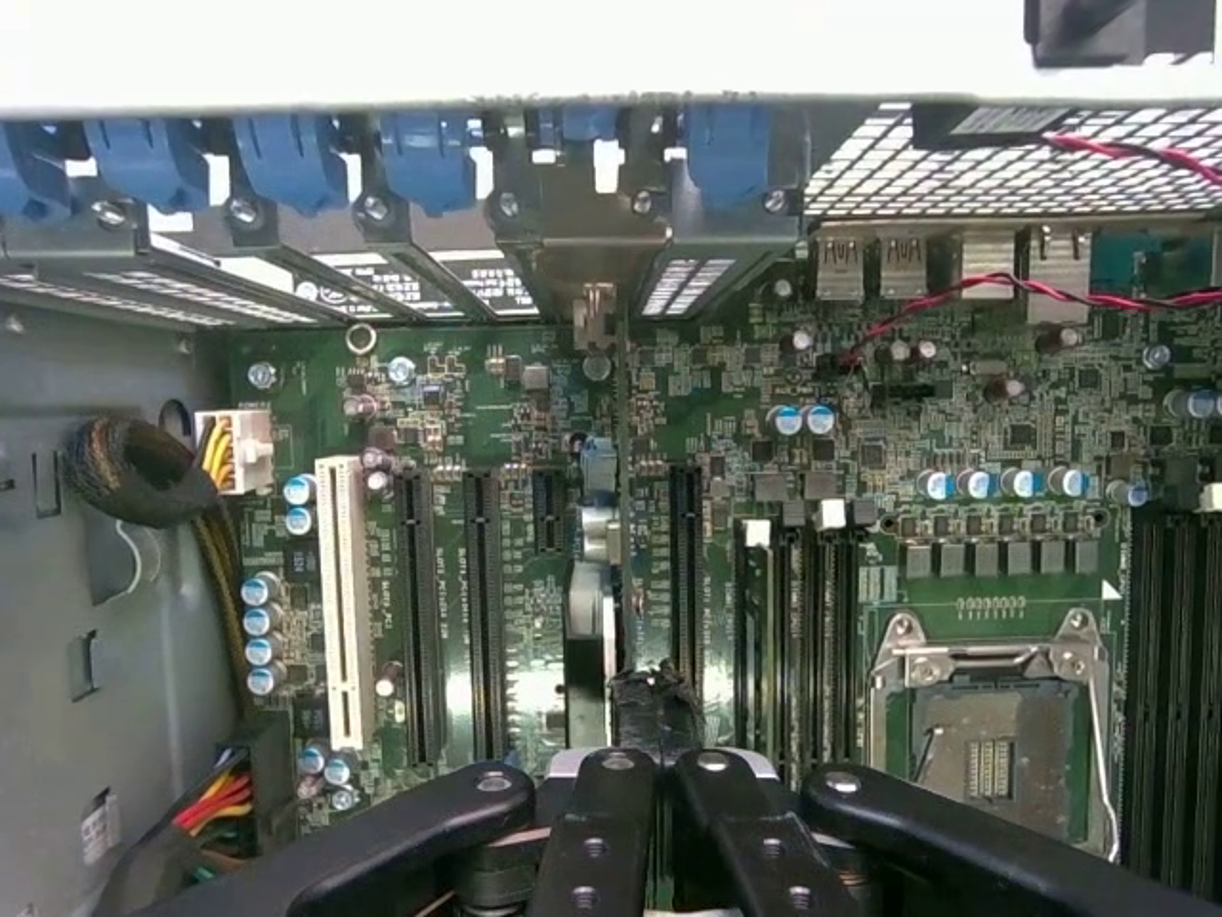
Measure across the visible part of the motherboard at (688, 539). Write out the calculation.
Actual span ≈ 27.3 cm
Edge pixels: (241, 525), (1128, 554)
Span in the image = sqrt((1128 - 241)^2 + (554 - 525)^2) = 887 px
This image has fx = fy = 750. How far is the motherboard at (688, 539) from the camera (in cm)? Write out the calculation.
Depth = focal length * actual span / span in the image = 750 * 27.3 / 887 = 23.1 cm
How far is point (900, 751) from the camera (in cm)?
23.4
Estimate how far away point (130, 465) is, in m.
0.168
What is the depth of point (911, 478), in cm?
22.9
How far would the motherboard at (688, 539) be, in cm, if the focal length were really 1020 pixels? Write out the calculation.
Depth = focal length * actual span / span in the image = 1020 * 27.3 / 887 = 31.4 cm
